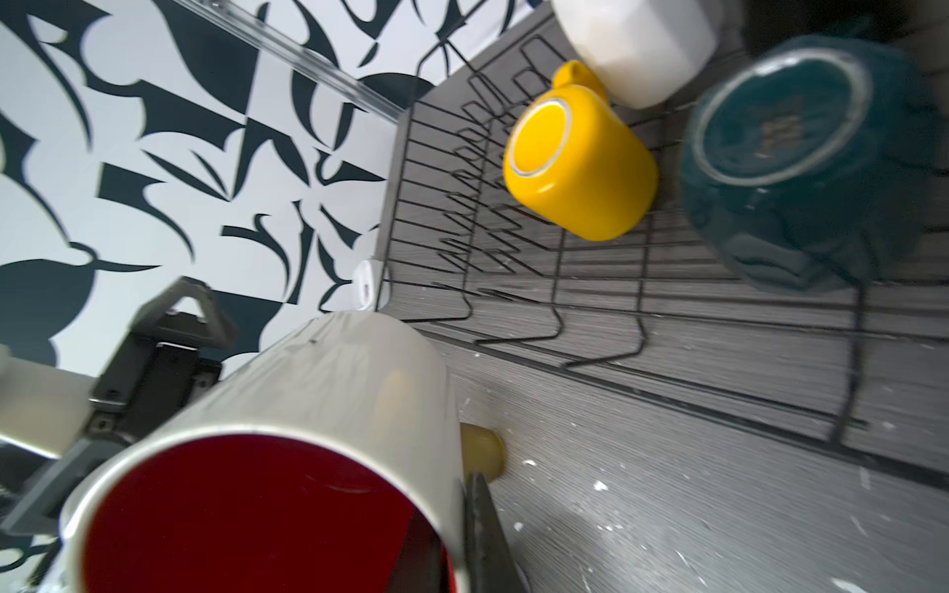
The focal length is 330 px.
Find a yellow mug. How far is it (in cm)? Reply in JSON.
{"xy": [581, 174], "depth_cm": 21.8}
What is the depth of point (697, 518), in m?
0.226
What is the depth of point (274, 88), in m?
0.686
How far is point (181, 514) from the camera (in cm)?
9.4
